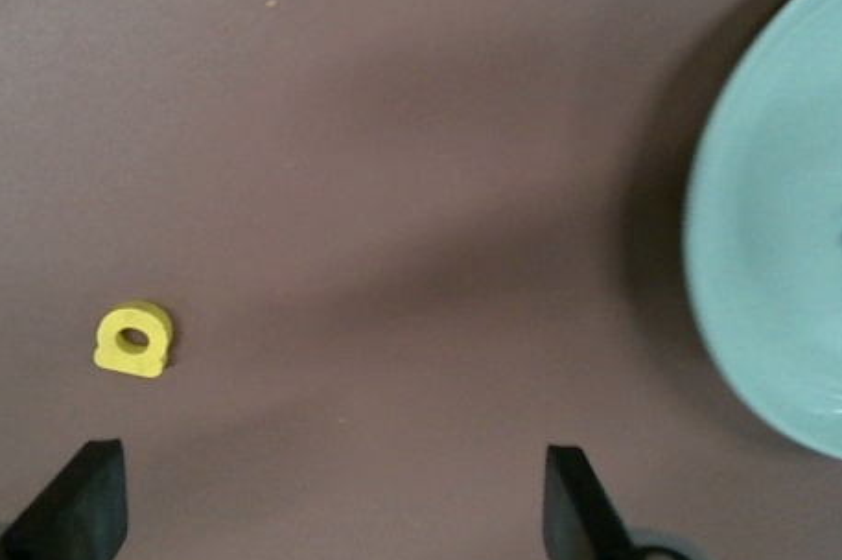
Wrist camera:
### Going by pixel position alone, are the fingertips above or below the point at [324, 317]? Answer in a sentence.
The fingertips appear below the point at [324, 317] in the image.

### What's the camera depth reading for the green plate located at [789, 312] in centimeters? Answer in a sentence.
By my estimate, the green plate is 26.3 cm from the camera.

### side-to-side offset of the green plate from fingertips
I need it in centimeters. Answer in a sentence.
I need to move sideways to line up with the green plate, and the move is 16.1 cm right.

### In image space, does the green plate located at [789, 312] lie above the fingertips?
Yes.

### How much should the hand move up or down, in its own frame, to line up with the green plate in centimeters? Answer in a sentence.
Viewed through the wrist-mounted camera, the green plate is displaced vertically from the gripper's boresight by 0.7 cm up.

